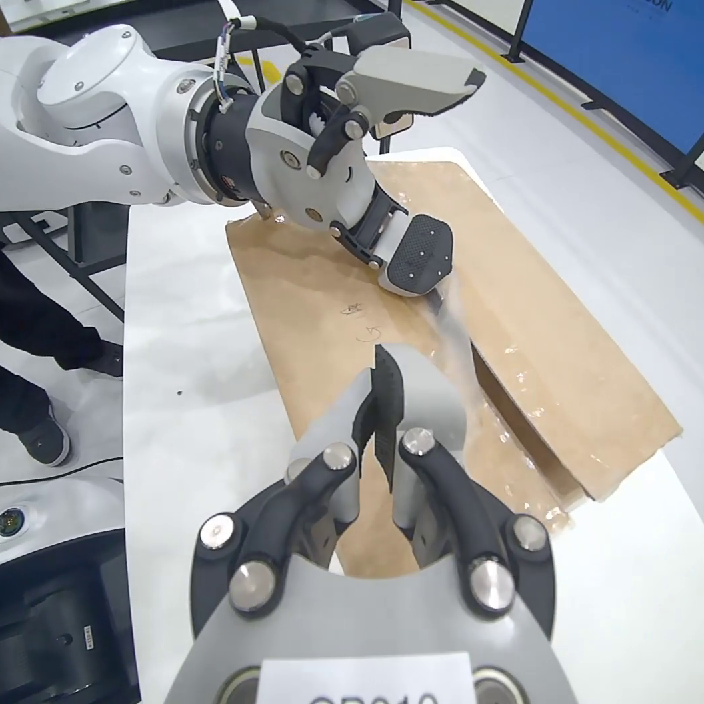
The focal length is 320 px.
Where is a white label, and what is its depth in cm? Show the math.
Location: (371, 681)
Edges: (259, 678), (472, 678)
Span in pixels = 472 - 259 = 213 px
Real span ≈ 3.4 cm
Depth = focal length × real span / span in pixels = 320 × 3.4 / 213 = 5.1 cm
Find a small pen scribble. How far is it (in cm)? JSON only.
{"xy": [357, 309], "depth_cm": 23.1}
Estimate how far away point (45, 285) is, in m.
1.052
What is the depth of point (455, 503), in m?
0.068
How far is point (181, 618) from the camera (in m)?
0.284
